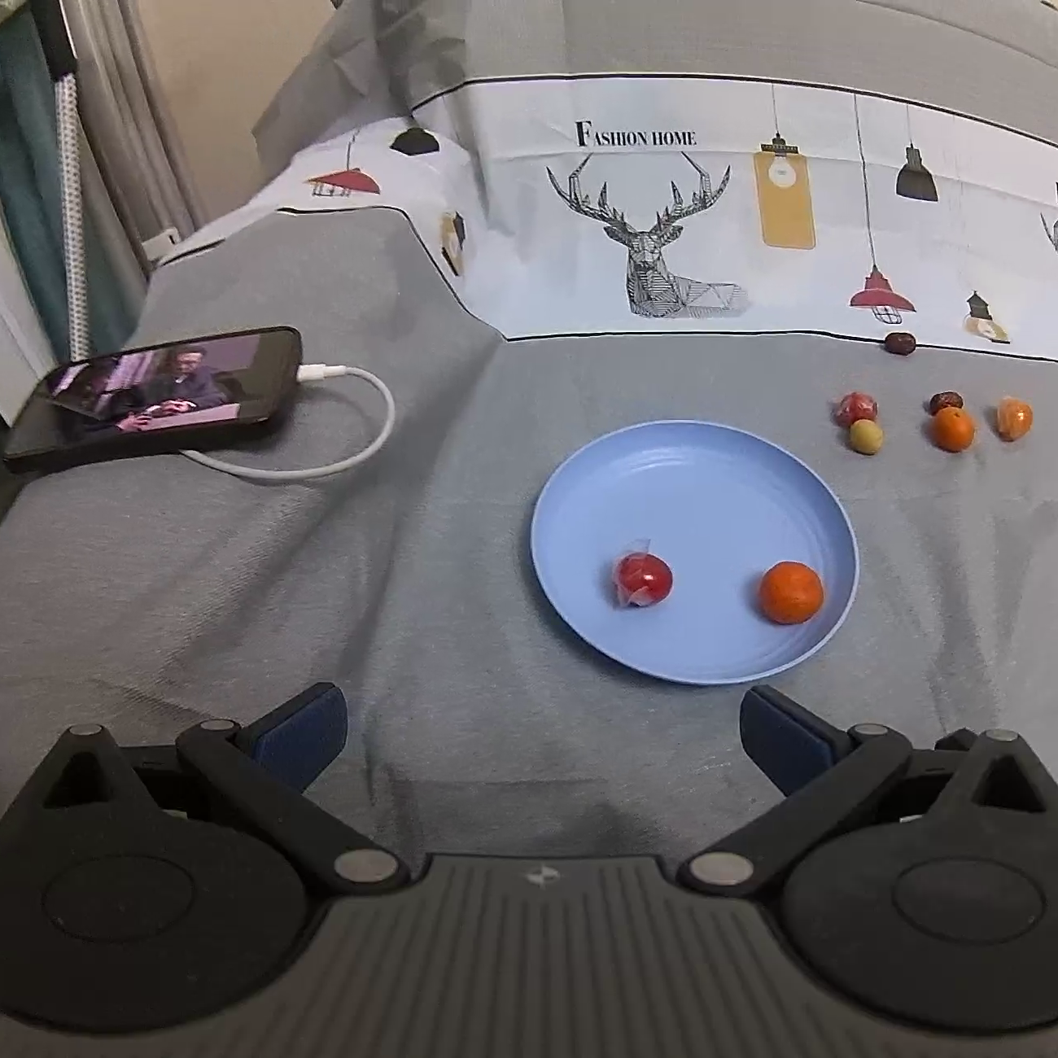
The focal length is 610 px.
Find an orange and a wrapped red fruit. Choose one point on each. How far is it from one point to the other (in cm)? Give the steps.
Orange: pixel (790, 592), depth ~ 31.7 cm
Wrapped red fruit: pixel (644, 579), depth ~ 33.1 cm
Difference across the image ~ 8.2 cm
Depth difference = 33.1 - 31.7 = 1.4 cm
Total distance = sqrt(difference across the image**2 + depth difference**2) = sqrt(8.2**2 + 1.4**2) = 8.3 cm
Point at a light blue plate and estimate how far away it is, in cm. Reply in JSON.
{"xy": [695, 473], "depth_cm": 40.1}
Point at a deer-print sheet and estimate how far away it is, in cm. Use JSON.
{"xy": [727, 237], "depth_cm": 54.6}
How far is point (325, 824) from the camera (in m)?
0.067
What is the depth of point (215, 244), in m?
0.369
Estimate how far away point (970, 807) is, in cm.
6.1
